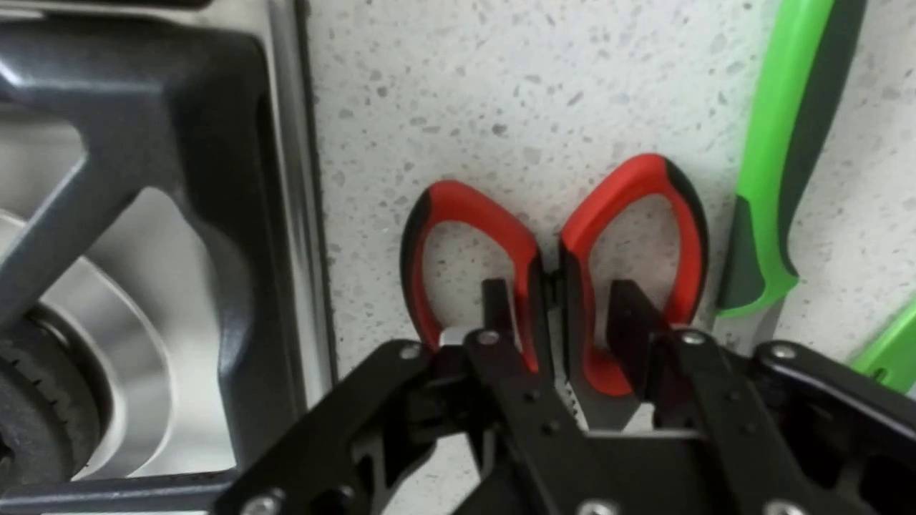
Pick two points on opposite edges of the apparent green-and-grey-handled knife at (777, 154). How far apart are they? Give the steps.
Physical size ≈ 2.0 cm
Edge pixels: (743, 146), (815, 164)
Size in pixels = sqrt((815 - 743)^2 + (164 - 146)^2) = 74 px
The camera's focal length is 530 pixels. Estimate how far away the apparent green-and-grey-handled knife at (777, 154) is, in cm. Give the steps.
Depth = focal length * physical size / size in pixels = 530 * 2.0 / 74 = 14.3 cm
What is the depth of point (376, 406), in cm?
10.1
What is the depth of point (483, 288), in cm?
15.8
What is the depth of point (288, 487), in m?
0.082
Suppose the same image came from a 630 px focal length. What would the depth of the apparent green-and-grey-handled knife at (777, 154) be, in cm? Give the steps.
Depth = focal length * physical size / size in pixels = 630 * 2.0 / 74 = 17.0 cm
